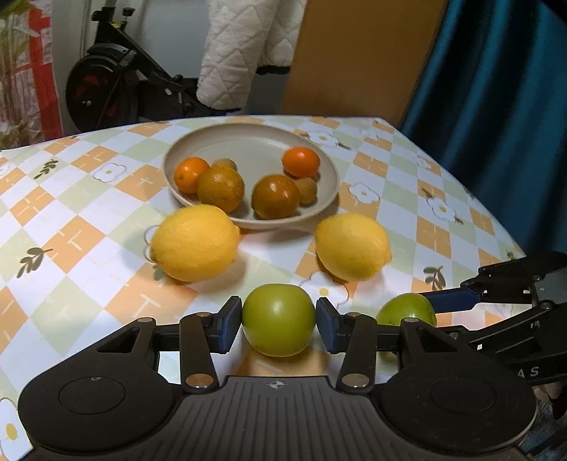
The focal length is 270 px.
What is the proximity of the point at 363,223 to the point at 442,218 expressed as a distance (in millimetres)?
213

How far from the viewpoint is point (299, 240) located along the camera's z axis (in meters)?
0.252

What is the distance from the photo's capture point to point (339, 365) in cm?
17.7

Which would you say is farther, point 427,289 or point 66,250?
point 427,289

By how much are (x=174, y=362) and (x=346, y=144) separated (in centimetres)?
40.3

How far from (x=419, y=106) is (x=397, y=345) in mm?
660

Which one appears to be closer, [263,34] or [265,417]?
[265,417]

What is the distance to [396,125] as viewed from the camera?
0.606 m

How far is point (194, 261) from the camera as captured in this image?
172mm

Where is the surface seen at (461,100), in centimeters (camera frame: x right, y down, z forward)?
(43.0, -32.6, 44.0)

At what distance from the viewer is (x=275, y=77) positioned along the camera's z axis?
106.0cm

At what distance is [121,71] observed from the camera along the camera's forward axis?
0.767 meters

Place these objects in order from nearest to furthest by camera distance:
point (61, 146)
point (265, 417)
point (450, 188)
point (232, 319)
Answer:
1. point (265, 417)
2. point (232, 319)
3. point (61, 146)
4. point (450, 188)

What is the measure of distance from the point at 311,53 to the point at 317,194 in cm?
44.1

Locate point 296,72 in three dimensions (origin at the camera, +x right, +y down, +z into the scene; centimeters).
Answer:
(4.9, -40.6, 54.9)

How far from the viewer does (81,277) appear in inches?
7.04

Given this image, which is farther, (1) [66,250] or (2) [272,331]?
(1) [66,250]

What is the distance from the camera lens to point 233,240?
0.622ft

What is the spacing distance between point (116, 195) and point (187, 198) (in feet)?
0.291

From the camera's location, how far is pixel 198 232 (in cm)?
17.4

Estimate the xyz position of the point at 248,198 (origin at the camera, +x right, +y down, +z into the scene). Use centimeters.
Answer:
(-2.9, -4.3, 27.2)

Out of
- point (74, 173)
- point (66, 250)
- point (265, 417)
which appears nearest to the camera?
point (265, 417)

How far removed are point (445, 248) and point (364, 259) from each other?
0.172m
